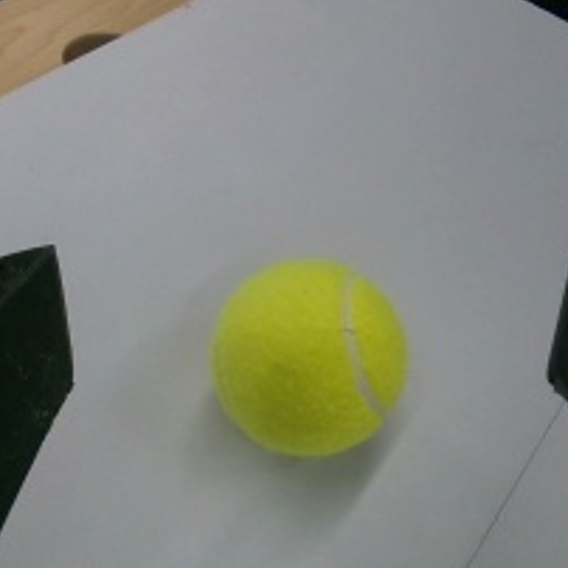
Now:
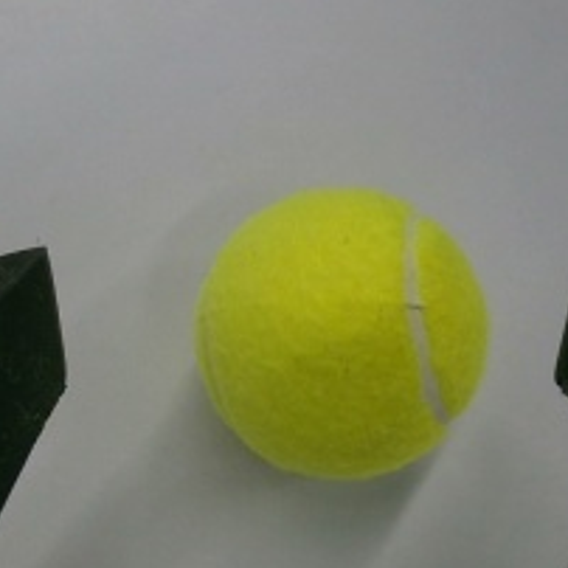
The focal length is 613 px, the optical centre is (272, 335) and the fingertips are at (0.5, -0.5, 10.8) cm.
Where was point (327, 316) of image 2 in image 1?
[292, 337]
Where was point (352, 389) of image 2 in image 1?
[310, 383]
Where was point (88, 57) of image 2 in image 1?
[127, 172]
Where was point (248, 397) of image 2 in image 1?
[246, 394]
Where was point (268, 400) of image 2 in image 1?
[258, 394]
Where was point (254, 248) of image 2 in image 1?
[247, 299]
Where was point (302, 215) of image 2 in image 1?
[277, 276]
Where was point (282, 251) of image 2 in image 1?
[264, 299]
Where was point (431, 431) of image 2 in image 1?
[367, 413]
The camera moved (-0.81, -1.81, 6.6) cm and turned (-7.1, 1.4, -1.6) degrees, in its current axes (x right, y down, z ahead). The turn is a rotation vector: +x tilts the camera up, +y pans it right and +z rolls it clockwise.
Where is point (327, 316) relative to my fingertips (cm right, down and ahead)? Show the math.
In image 1: (292, 337)
Lens distortion: small
With the camera's turn undone = (292, 337) rotated by (7.1, -1.4, 1.6) degrees = (278, 261)
Disparity in y = 261 - 316 = -55 px
Pixels from centre = 261 - 335 = -74 px
Depth = (focal length · move down - pixels from centre · move ahead) / disparity = (613 · (-1.81) - (-74) · 6.6) / (-55) = (-1109.53 - (-488.4)) / (-55) = -621.13 / (-55) = 11.3 cm
Right of the camera = (x - centre x) · depth / focal length = (327 - 272) · 11.3 / 613 = 1.0 cm
Down from the camera = (y - centre y) · depth / focal length = (316 - 335) · 11.3 / 613 = -0.4 cm
From the fingertips = (right, down, depth) - fingertips = (1.0, -0.4, 11.3) - (0.5, -0.5, 10.8) = (0.5, 0.1, 0.5) cm
Would the fingertips close on that exact spot? yes
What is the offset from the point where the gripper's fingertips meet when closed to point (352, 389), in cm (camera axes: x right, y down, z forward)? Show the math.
In image 1: (310, 383)
Lens distortion: small
With the camera's turn undone = (310, 383) rotated by (7.1, -1.4, 1.6) degrees = (295, 308)
Disparity in y = 308 - 389 = -81 px
Pixels from centre = 308 - 335 = -27 px
Depth = (focal length · move down - pixels from centre · move ahead) / disparity = (613 · (-1.81) - (-27) · 6.6) / (-81) = (-1109.53 - (-178.2)) / (-81) = -931.33 / (-81) = 11.5 cm
Right of the camera = (x - centre x) · depth / focal length = (352 - 272) · 11.5 / 613 = 1.5 cm
Down from the camera = (y - centre y) · depth / focal length = (389 - 335) · 11.5 / 613 = 1.0 cm
From the fingertips = (right, down, depth) - fingertips = (1.5, 1.0, 11.5) - (0.5, -0.5, 10.8) = (1.0, 1.5, 0.7) cm
Would the fingertips close on that exact spot? maybe
